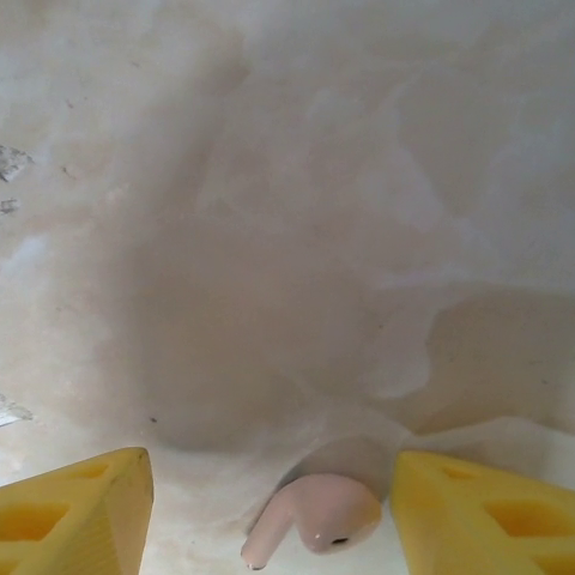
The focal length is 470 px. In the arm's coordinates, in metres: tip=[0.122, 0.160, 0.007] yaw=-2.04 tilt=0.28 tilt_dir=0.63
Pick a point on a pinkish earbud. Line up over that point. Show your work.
Pinkish earbud: at (334, 512)
Where the gripper would land: (276, 466)
Offset right in the picture ~ 0.012 m
Offset up in the picture ~ -0.004 m
Picture right, in the arm's axes = (cos(yaw), sin(yaw)) = (cos(-2.04), sin(-2.04)) = (-0.452, -0.892)
Picture up, in the arm's axes = (-sin(yaw), cos(yaw)) = (0.892, -0.452)
Move = offset right * picture right + offset up * picture up = 0.012 * (-0.452, -0.892) + (-0.004) * (0.892, -0.452) = (-0.009, -0.009) m
Goal = tip + move = (0.122, 0.160) + (-0.009, -0.009) = (0.113, 0.151) m
Length of the move = sqrt((-0.009)**2 + (-0.009)**2) = 0.013 m
Lined up before moving (within 0.02 m)? 0.013 < 0.02, so yes
